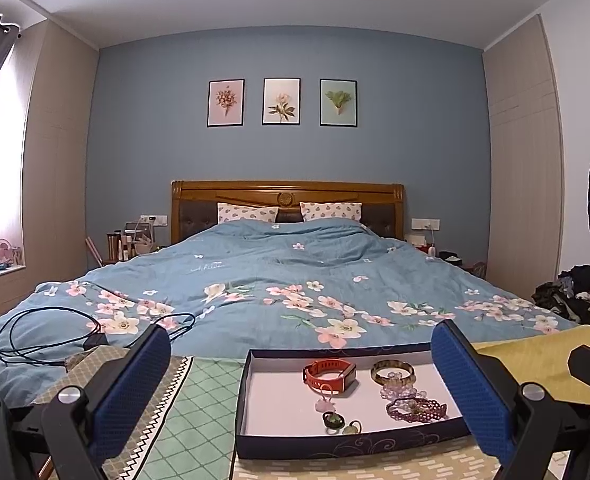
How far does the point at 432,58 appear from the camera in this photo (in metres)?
2.373

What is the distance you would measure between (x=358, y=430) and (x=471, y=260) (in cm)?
273.6

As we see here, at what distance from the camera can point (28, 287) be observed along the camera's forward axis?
1.803 m

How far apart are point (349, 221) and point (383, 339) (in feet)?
5.156

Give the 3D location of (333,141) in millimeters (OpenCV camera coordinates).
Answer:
(301, -774, 2478)

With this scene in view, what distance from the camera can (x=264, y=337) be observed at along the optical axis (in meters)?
0.664

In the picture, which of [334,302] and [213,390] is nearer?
[213,390]

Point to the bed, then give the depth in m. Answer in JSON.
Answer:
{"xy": [276, 284], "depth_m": 1.033}

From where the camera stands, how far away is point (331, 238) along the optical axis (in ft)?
6.726

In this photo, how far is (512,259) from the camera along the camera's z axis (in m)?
2.165

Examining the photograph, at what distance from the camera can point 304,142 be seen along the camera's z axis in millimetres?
2483

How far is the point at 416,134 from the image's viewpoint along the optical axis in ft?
8.070

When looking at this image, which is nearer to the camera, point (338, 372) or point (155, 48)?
point (338, 372)

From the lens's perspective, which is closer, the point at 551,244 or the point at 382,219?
the point at 551,244

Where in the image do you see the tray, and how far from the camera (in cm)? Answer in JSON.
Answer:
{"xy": [244, 400], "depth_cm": 33.1}

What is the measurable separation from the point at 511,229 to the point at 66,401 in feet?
9.134

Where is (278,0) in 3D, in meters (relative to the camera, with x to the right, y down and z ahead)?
(-0.129, -1.788, 1.962)

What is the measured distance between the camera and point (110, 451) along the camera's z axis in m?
0.062

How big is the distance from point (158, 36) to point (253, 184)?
1.718m
